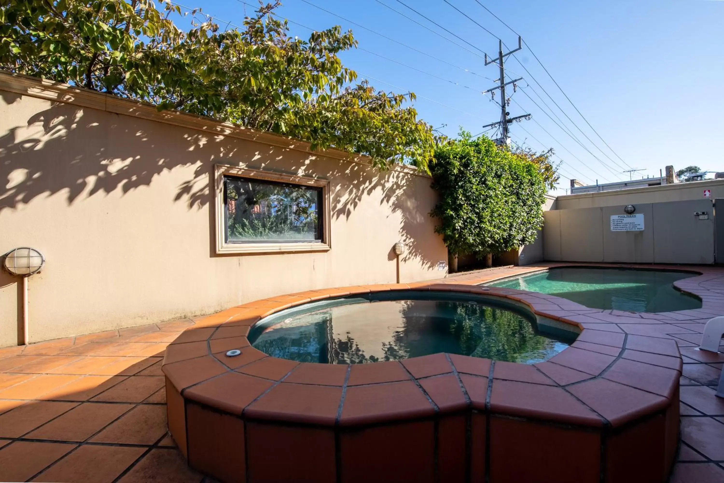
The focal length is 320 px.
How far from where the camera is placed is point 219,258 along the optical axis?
13.4ft

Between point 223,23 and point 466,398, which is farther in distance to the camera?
point 223,23

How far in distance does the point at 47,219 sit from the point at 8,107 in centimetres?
104

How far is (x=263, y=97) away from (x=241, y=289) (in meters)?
2.53

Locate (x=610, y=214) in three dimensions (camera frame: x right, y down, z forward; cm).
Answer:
(747, -81, 947)

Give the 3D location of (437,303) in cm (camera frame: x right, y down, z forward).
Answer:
(99, 81, 412)

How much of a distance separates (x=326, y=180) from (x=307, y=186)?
35 centimetres

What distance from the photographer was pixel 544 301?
3.40m

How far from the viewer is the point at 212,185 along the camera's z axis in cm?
403

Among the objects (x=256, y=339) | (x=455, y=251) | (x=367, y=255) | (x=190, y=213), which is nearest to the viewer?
(x=256, y=339)

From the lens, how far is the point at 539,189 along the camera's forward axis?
9219mm

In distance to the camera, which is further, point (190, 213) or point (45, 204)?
point (190, 213)

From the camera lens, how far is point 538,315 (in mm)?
3035

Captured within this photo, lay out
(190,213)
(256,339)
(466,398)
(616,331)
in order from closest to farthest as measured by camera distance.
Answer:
1. (466,398)
2. (616,331)
3. (256,339)
4. (190,213)

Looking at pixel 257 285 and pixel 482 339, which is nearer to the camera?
pixel 482 339

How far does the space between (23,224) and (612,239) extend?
491 inches

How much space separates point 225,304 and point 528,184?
27.9 feet

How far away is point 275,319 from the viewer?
11.1 ft

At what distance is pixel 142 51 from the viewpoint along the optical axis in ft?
11.2

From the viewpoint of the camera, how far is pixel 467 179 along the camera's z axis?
707cm

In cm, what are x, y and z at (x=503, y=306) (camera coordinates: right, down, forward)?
(171, 78, 381)

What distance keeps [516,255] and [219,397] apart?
967 cm

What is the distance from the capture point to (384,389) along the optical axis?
1332 mm
